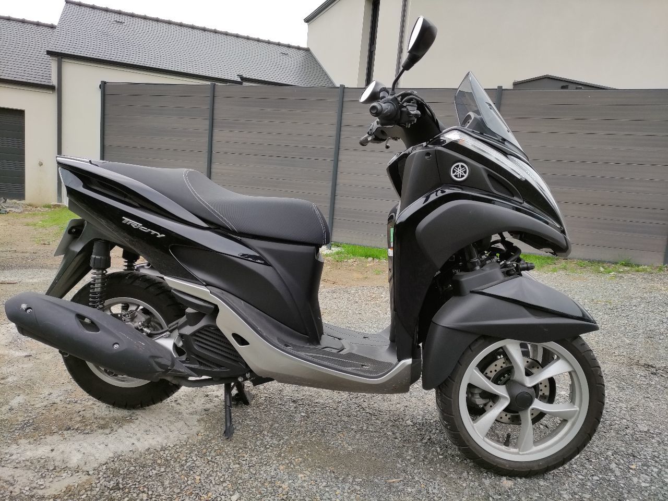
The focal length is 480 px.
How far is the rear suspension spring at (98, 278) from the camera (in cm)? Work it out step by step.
Opposite edges: (103, 241), (93, 308)
Actual span ≈ 22.6 cm
Span in the image = √((103 − 93)² + (308 − 241)²) = 68 px
Depth = focal length × actual span ÷ span in the image = 480 × 22.6 ÷ 68 = 159.5 cm
